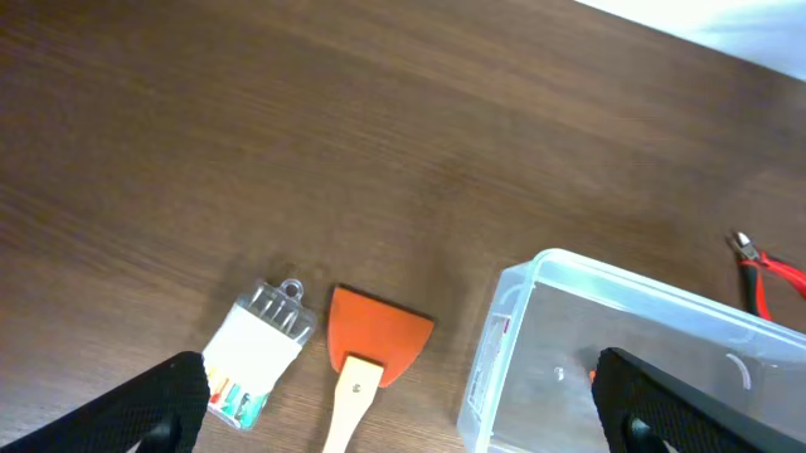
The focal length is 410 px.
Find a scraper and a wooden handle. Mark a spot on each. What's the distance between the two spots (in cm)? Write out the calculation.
Scraper: at (379, 334), depth ≈ 36.9 cm
Wooden handle: at (359, 379), depth ≈ 35.4 cm
Gap in the image plane ≈ 3.9 cm
Depth gap = 36.9 - 35.4 = 1.5 cm
Straight-line distance = √(gap in the image plane² + depth gap²) = √(3.9² + 1.5²) = 4.2 cm
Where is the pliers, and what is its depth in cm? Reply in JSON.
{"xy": [753, 259], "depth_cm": 43.4}
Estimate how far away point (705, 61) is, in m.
0.465
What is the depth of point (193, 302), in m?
0.363
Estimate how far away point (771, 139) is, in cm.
46.1
